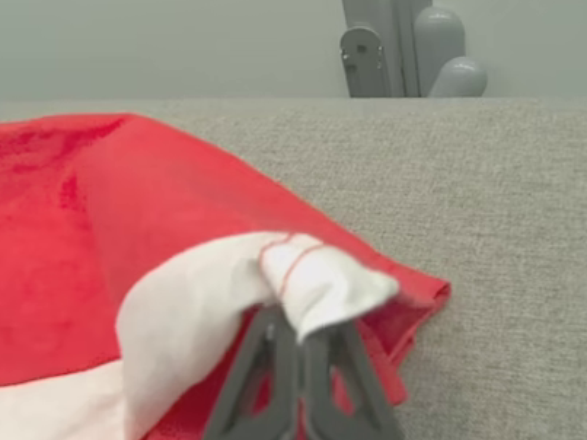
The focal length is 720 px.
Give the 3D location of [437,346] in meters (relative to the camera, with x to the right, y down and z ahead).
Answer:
(0.039, 0.034, 0.194)

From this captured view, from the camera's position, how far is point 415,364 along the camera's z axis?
0.626 ft

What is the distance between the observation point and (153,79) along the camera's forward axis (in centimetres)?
65.7

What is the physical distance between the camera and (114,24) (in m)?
0.627

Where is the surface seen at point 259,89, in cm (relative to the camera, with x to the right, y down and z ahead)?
(-2.9, -11.2, 63.1)

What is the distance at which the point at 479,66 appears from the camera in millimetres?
571

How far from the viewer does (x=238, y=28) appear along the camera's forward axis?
1.950ft

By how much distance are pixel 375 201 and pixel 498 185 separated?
4.1cm

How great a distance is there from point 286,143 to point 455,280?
0.103 meters

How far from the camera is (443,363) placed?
0.623 feet

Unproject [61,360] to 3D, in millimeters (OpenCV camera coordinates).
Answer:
(-62, 38, 189)

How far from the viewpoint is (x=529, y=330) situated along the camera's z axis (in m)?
0.193

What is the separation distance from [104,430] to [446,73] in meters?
0.465

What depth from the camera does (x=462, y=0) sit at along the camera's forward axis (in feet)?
1.772

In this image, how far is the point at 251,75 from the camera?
625 millimetres
